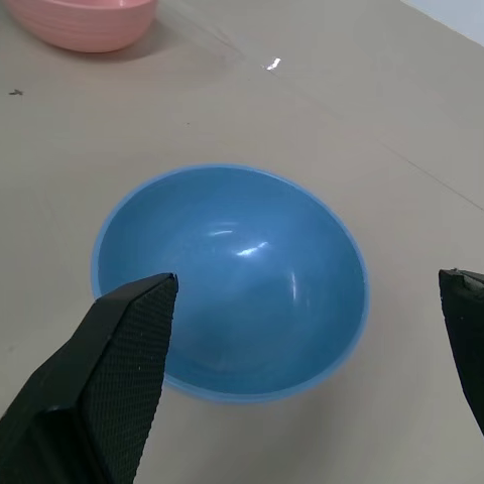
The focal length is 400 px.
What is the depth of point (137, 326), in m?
0.076
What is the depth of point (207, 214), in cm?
22.9
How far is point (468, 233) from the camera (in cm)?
34.5
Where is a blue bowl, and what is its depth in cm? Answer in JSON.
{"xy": [271, 308], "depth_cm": 22.6}
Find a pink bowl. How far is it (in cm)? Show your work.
Location: (83, 25)
Edge pixels: (23, 26), (148, 26)
Size in pixels = 148 − 23 = 125 px
Real size ≈ 9.1 cm
Distance from the camera = focal length × real size / size in pixels = 400 × 9.1 / 125 = 29.1 cm
